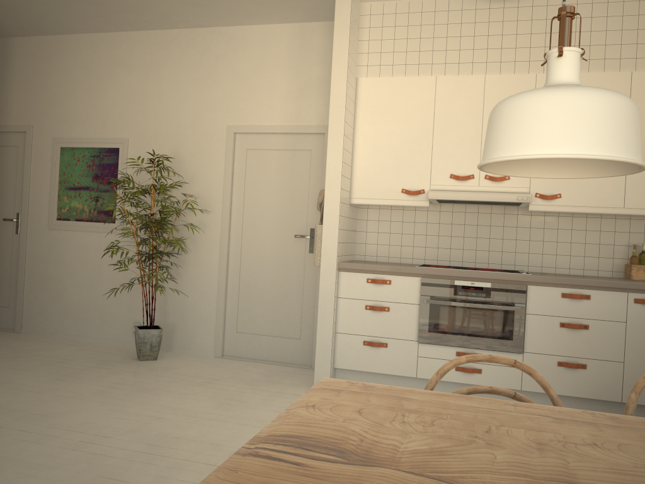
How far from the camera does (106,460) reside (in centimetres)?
262

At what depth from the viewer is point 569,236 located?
13.6 ft

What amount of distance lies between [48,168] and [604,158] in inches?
219

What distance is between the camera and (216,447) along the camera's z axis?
113 inches

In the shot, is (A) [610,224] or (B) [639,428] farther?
(A) [610,224]

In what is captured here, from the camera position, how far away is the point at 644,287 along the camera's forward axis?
11.4 ft

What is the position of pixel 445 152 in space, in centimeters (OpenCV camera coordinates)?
(89, -62, 405)

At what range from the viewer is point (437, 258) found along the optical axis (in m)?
4.39

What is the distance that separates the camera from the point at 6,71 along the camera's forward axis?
553 centimetres

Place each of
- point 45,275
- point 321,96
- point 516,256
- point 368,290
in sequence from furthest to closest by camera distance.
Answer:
point 45,275
point 321,96
point 516,256
point 368,290

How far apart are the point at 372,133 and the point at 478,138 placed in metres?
0.77

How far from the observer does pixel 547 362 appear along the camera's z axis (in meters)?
3.64

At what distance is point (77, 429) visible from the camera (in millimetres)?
2996

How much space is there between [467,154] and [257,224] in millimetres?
1864

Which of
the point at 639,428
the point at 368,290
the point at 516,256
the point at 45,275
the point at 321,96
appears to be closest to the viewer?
the point at 639,428

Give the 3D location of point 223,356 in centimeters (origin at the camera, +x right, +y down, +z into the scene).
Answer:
(-87, 104, 489)

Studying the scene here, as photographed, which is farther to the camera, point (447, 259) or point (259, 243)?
point (259, 243)

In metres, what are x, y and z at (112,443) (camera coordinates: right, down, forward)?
(-1.06, 1.04, 2.83)

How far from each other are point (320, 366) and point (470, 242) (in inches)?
58.7

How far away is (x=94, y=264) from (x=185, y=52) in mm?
2124

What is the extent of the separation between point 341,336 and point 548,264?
1640 millimetres

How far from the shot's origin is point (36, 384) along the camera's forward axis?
3787 millimetres

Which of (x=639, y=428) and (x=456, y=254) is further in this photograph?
(x=456, y=254)
